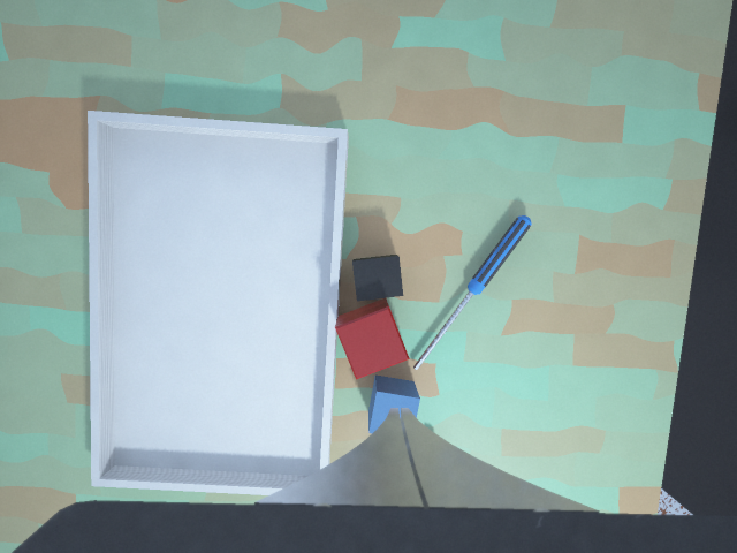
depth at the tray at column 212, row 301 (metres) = 0.30
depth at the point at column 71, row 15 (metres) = 0.28
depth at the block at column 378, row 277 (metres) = 0.28
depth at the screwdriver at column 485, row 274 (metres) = 0.29
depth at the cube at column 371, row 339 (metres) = 0.27
